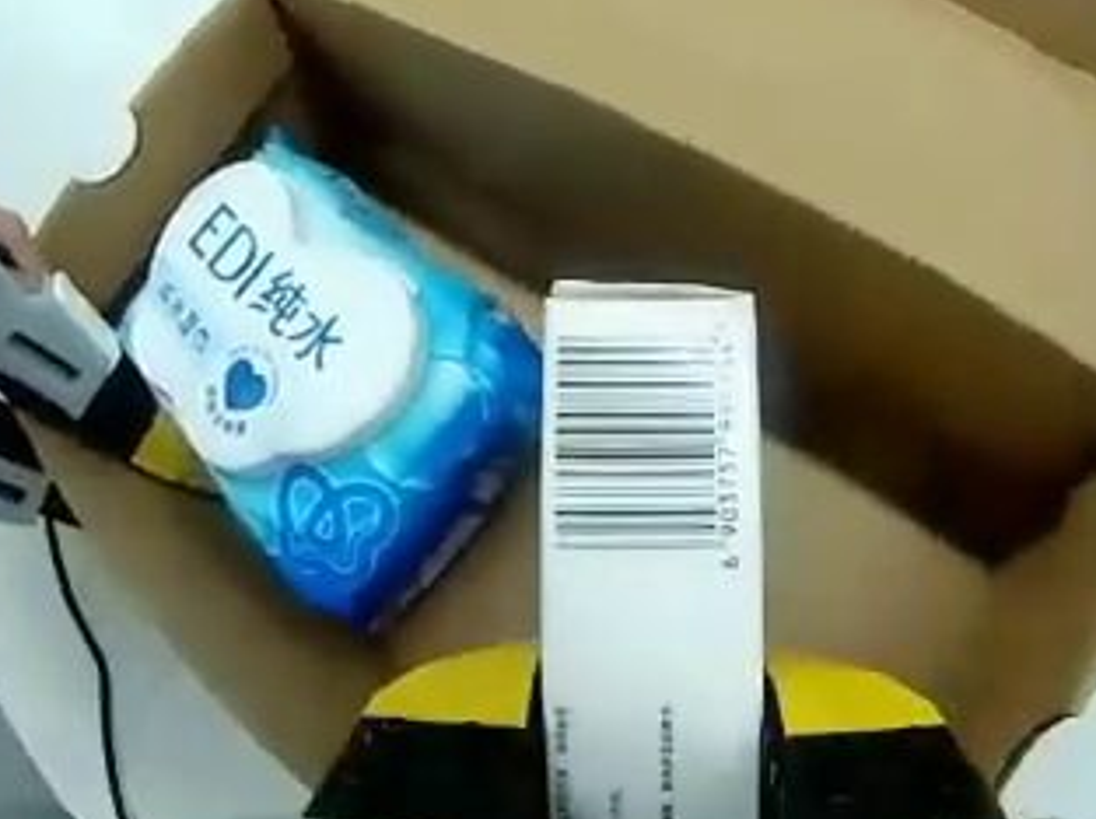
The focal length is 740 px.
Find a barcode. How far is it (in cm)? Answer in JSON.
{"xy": [639, 404], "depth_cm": 10.1}
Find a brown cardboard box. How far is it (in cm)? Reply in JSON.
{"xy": [663, 43], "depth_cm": 17.7}
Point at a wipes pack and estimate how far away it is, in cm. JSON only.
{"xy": [351, 393], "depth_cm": 16.9}
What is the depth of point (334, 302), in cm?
17.9
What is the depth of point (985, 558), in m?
0.190
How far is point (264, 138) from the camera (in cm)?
22.9
